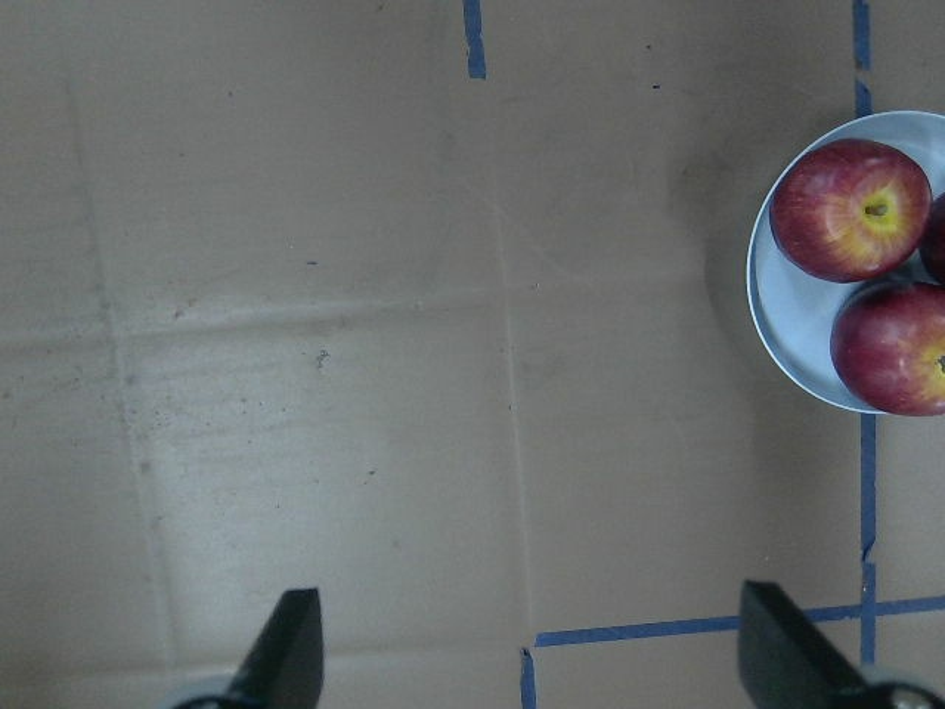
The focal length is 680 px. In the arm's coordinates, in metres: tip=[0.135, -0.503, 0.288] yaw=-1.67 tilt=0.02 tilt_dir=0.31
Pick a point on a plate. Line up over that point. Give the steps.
Plate: pixel (795, 306)
Going straight down, the gripper lands at: (498, 409)
Offset right in the image: about 0.189 m
Offset up in the image: about 0.064 m
Image right, in the arm's axes = (cos(yaw), sin(yaw)) = (cos(-1.67), sin(-1.67)) = (-0.099, -0.995)
Image up, in the arm's axes = (-sin(yaw), cos(yaw)) = (0.995, -0.099)
Move = offset right * image right + offset up * image up = 0.189 * (-0.099, -0.995) + 0.064 * (0.995, -0.099) = (0.045, -0.194) m
New position = tip + move = (0.135, -0.503) + (0.045, -0.194) = (0.180, -0.697) m
Length of the move = sqrt(0.045^2 + (-0.194)^2) = 0.199 m
Lined up already (within 0.02 m)? 0.199 >= 0.02, so no
